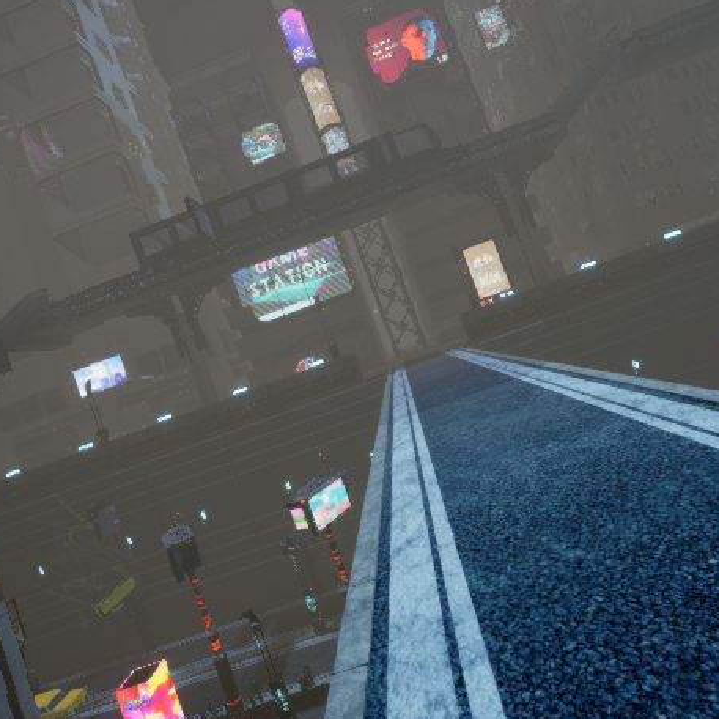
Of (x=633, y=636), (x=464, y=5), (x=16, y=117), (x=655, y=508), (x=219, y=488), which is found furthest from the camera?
(x=464, y=5)

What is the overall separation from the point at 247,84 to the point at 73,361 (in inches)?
1264

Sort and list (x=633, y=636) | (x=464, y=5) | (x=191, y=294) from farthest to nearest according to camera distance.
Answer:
(x=464, y=5) > (x=191, y=294) > (x=633, y=636)

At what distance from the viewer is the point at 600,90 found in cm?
4065

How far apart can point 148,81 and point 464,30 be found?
153ft

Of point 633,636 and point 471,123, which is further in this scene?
point 471,123

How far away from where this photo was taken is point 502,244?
4273cm

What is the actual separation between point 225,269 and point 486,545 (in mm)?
35296

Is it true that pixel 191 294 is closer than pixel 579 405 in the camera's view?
No

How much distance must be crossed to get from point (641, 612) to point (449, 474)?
164 inches

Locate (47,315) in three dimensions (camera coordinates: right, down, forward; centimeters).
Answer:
(-2092, -309, 3351)

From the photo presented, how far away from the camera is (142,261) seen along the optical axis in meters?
34.6

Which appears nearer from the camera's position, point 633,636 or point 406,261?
point 633,636

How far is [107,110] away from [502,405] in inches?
2269

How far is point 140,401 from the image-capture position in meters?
50.4

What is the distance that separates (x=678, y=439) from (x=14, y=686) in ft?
91.0

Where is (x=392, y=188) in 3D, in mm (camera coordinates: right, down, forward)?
(2244, -11728, 33303)

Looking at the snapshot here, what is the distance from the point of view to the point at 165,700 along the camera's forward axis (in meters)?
28.5

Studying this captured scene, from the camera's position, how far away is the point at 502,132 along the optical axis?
32.6m

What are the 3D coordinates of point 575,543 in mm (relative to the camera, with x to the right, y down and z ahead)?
(1809, 1522, 4372)

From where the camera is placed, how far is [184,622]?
1390 inches

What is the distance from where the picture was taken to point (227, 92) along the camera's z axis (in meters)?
42.2

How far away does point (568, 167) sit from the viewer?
149ft
